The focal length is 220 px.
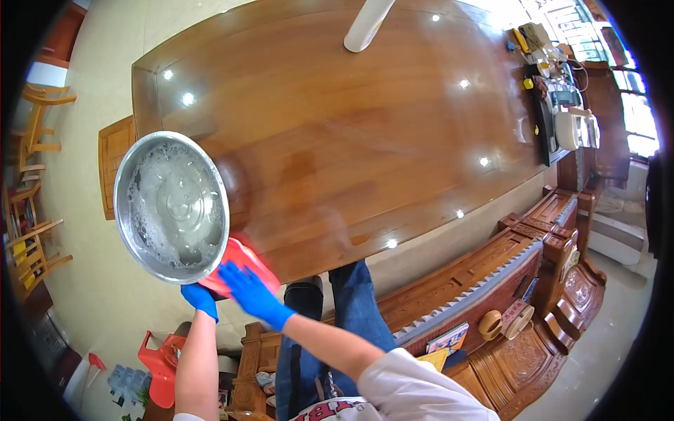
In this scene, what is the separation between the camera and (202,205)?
38.3cm

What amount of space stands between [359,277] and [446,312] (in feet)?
1.429

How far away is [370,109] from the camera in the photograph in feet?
1.419

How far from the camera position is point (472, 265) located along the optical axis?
3.178ft

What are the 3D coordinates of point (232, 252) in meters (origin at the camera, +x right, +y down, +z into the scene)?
(-0.213, 0.099, 0.419)

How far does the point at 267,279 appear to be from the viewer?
17.45 inches

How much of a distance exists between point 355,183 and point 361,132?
0.359ft

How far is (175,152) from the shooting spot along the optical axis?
31.5 cm

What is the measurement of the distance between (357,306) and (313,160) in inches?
16.78

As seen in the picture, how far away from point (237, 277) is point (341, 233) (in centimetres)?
25.4

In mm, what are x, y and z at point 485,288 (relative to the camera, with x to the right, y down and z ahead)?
(696, 377, 752)

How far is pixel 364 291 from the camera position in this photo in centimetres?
65.0

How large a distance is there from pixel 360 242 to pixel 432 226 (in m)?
0.196

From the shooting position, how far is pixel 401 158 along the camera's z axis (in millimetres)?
472

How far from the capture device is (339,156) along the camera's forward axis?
17.22 inches

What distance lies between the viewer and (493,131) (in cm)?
211.0

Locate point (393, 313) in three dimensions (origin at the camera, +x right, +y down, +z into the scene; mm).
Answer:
(285, 503, 898)
